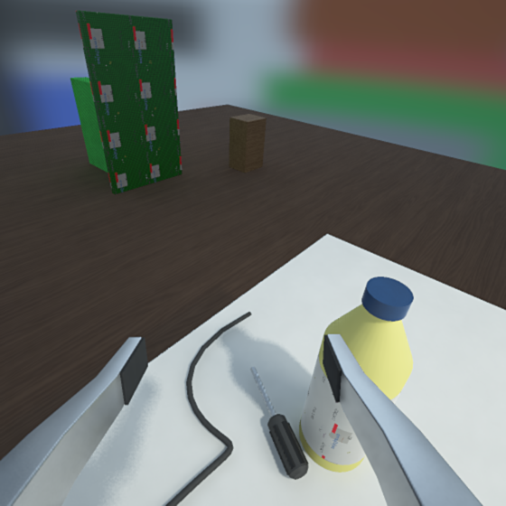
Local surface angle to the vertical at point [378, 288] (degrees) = 90°
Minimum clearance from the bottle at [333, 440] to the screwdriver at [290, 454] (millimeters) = 6 mm
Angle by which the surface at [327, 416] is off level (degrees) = 90°
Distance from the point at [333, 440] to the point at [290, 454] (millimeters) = 45 mm
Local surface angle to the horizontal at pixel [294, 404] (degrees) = 0°
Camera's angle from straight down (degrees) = 56°
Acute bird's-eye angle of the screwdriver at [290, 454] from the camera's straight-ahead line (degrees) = 24°
